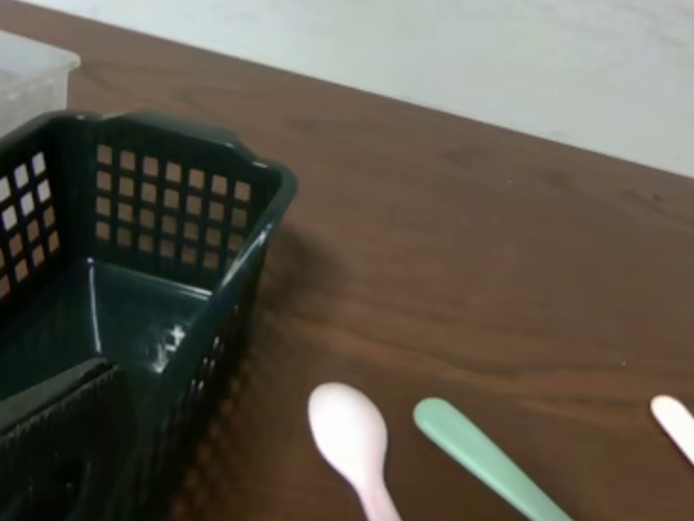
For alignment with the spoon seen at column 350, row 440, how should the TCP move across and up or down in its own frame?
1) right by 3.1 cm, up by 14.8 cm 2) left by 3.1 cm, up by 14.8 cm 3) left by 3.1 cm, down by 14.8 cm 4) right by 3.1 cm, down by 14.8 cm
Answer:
3
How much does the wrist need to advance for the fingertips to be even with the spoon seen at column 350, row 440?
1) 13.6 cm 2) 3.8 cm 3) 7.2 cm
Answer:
1
